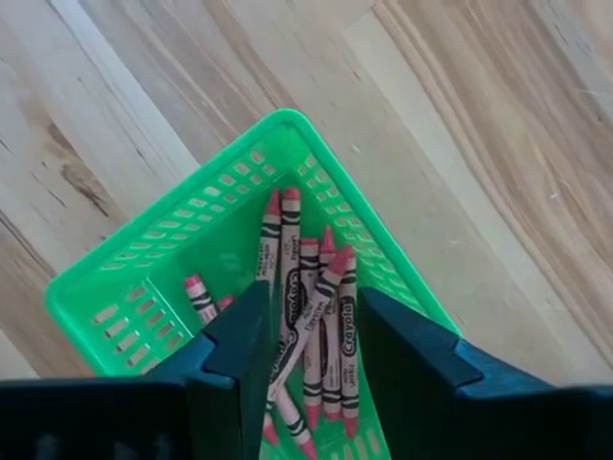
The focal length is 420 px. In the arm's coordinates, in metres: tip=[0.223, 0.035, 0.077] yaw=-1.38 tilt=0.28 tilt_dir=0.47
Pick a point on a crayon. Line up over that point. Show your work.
Crayon: pixel (309, 247)
Where the gripper would land: (323, 256)
Gap right in the picture ≈ -0.006 m
Gap up in the picture ≈ 0.004 m
Picture right, in the arm's axes = (cos(yaw), sin(yaw)) = (cos(-1.38), sin(-1.38)) = (0.190, -0.982)
Picture up, in the arm's axes = (-sin(yaw), cos(yaw)) = (0.982, 0.190)
Move = gap right · picture right + gap up · picture up = -0.006 · (0.190, -0.982) + 0.004 · (0.982, 0.190) = (0.003, 0.007) m
Target = tip + move = (0.223, 0.035) + (0.003, 0.007) = (0.226, 0.042) m
Length of the move = √(0.003² + 0.007²) = 0.008 m
Lined up before the move (within 0.02 m)? 0.008 < 0.02, so yes
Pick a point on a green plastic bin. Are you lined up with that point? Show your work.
Green plastic bin: pixel (119, 307)
Where the gripper would land: (323, 256)
Gap right in the picture ≈ -0.085 m
Gap up in the picture ≈ -0.019 m
Picture right, in the arm's axes = (cos(yaw), sin(yaw)) = (cos(-1.38), sin(-1.38)) = (0.190, -0.982)
Picture up, in the arm's axes = (-sin(yaw), cos(yaw)) = (0.982, 0.190)
Move = gap right · picture right + gap up · picture up = -0.085 · (0.190, -0.982) + (-0.019) · (0.982, 0.190) = (-0.035, 0.080) m
Target = tip + move = (0.223, 0.035) + (-0.035, 0.080) = (0.188, 0.115) m
Length of the move = √((-0.035)² + 0.080²) = 0.087 m
Lined up (within 0.02 m)? 0.087 ≥ 0.02, so no
